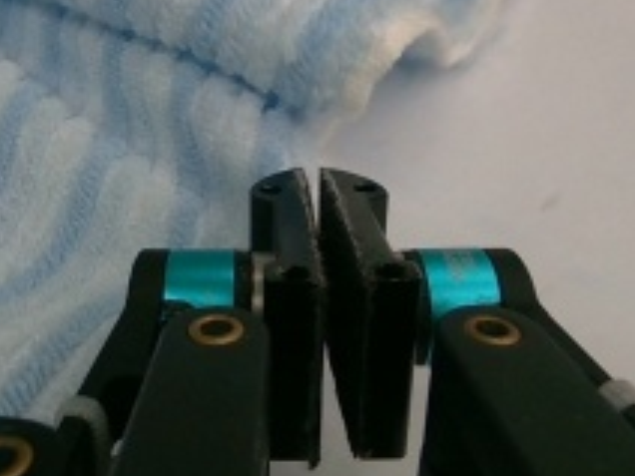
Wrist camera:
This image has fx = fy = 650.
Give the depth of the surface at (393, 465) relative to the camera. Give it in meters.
0.111 meters

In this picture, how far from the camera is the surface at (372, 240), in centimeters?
8.3 centimeters

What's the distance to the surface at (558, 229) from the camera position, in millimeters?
142 millimeters

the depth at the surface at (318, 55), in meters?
0.113 meters

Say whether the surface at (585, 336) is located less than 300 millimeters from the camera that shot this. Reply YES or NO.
YES

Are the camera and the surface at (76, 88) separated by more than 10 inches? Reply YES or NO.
NO

